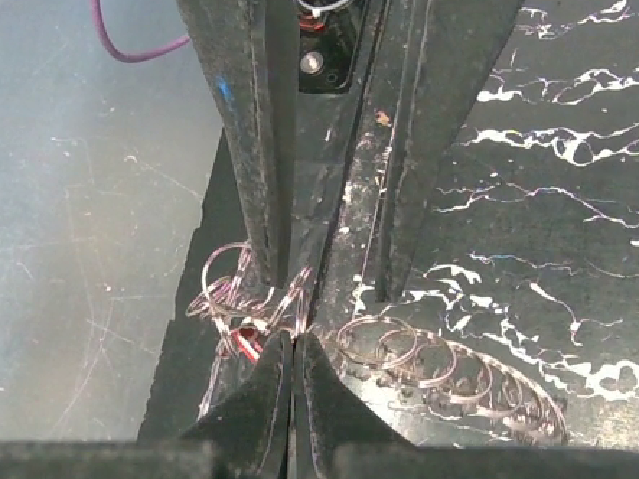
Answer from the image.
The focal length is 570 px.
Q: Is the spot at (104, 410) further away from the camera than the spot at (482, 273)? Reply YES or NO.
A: YES
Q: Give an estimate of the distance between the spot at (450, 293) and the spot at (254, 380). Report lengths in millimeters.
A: 311
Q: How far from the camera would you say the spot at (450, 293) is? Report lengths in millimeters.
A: 400
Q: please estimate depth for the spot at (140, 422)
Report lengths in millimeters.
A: 447
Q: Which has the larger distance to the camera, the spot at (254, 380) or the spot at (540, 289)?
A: spot at (540, 289)
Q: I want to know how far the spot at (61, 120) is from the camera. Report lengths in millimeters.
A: 580
